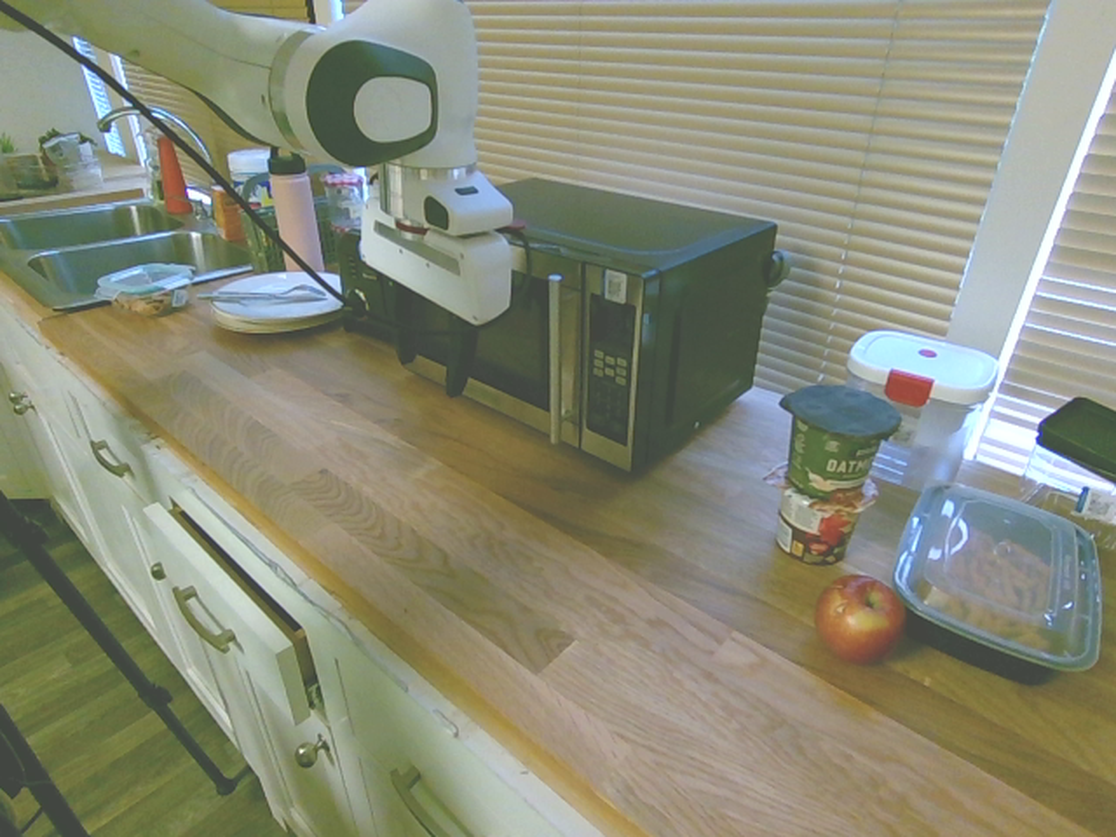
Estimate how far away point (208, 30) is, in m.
0.51
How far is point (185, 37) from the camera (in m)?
0.49
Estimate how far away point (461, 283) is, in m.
0.60
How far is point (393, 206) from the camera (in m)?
0.60
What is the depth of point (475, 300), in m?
0.59
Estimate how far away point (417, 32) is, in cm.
51.5
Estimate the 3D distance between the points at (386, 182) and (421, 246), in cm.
6.6
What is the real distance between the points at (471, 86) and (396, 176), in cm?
9.5
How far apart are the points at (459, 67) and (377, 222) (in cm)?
18.7
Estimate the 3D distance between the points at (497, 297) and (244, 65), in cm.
25.2
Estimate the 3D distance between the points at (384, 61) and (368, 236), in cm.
23.3
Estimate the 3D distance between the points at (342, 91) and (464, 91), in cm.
11.8
